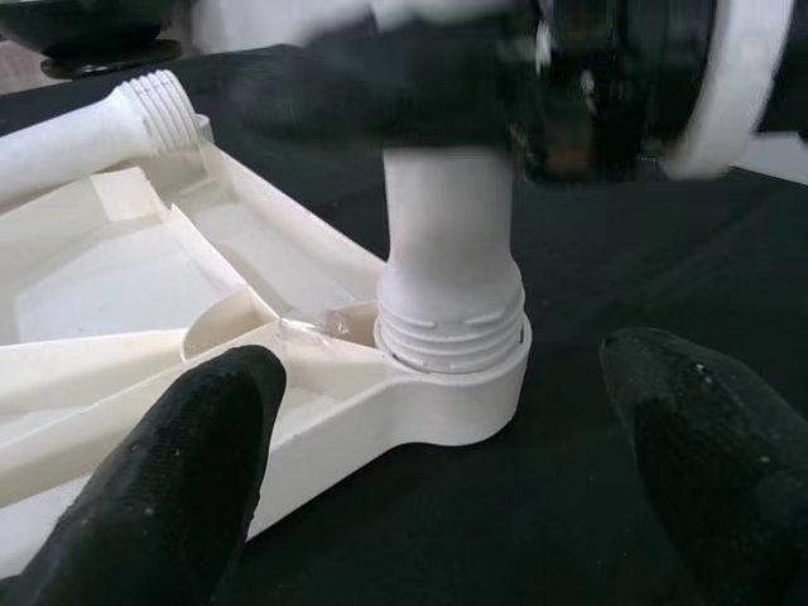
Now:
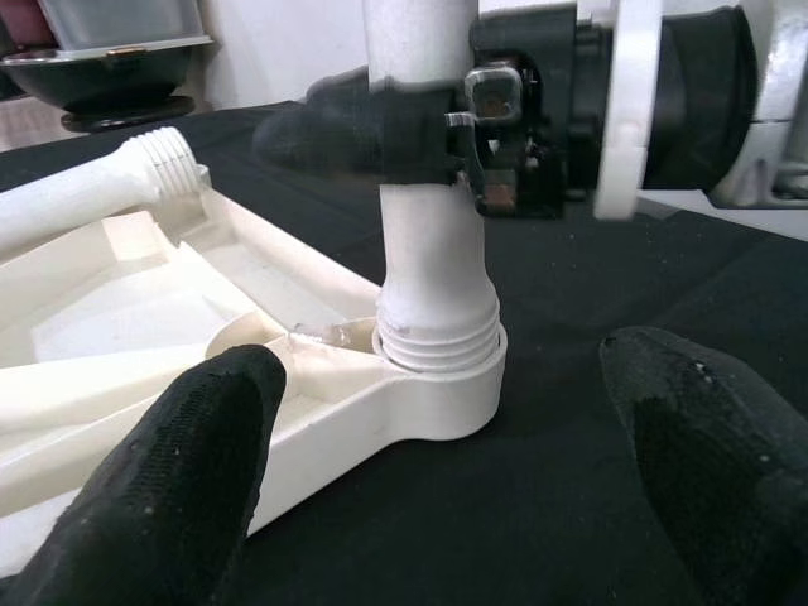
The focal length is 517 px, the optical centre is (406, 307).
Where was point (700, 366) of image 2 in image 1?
on the gripper
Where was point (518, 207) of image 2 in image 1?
moved
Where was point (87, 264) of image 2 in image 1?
[78, 223]
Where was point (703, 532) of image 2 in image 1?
on the gripper
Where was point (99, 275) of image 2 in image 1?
[90, 235]
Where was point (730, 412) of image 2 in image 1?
on the gripper
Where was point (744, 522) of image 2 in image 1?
on the gripper
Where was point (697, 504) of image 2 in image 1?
on the gripper
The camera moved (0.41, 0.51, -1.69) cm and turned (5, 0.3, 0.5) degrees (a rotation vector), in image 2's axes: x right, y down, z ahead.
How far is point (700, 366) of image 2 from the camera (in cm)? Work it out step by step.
Same point in image 1: it moves with the camera, so can't triangulate
Depth ≈ 7.5 cm
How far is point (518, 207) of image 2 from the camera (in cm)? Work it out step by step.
Same point in image 1: it moved, so can't triangulate
Depth ≈ 14.0 cm
